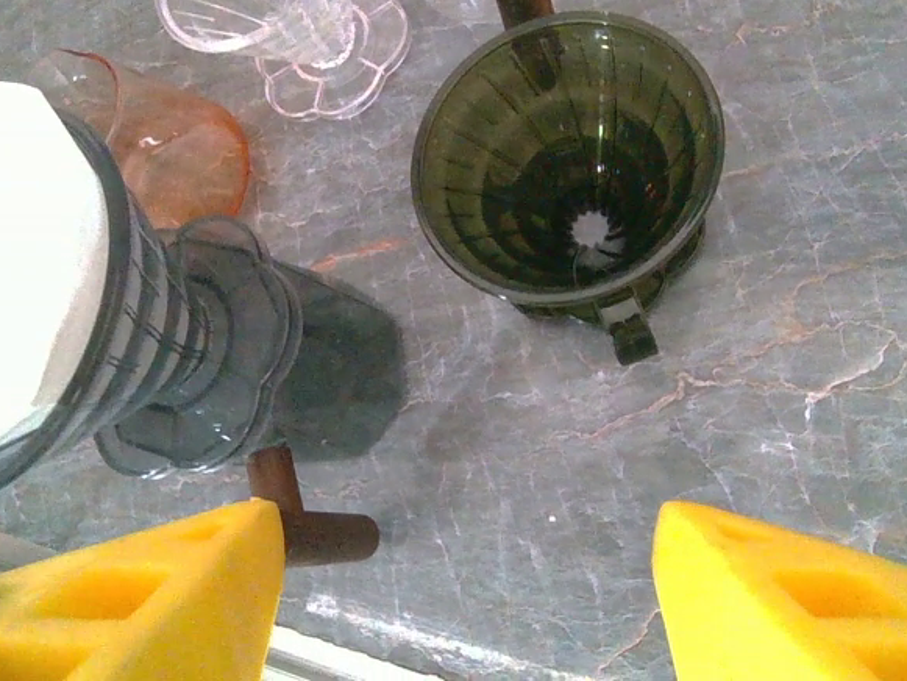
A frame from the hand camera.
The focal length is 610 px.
[request] Would the white coffee filter need a longer hook than the dark green dripper to pull it in to the camera?
[reply] no
[request] Which of the dark green dripper or the white coffee filter would a right-to-left scan of the image pass over second?
[reply] the white coffee filter
[request] After mirroring the image horizontally, which of the two has the smaller x coordinate, the dark green dripper or the white coffee filter?
[reply] the dark green dripper
[request] To touch the dark green dripper, would the camera have to travel farther than the white coffee filter is from it?
[reply] yes
